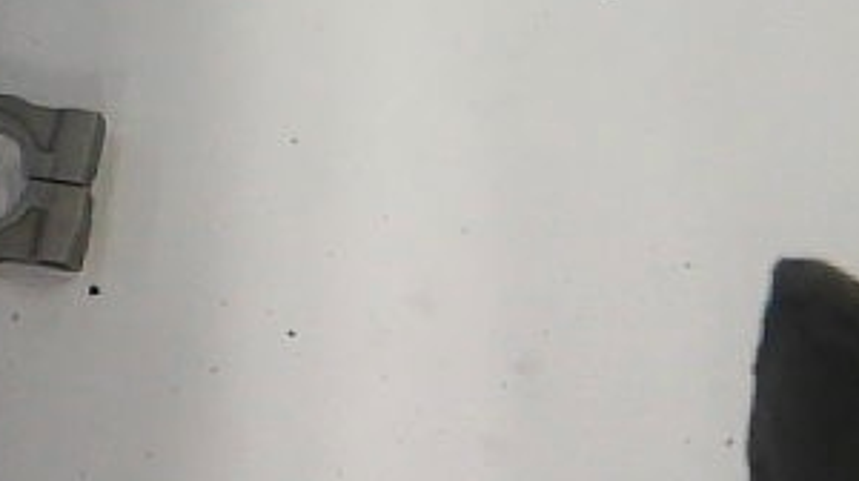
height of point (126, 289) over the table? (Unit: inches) Around 0.0 inches.
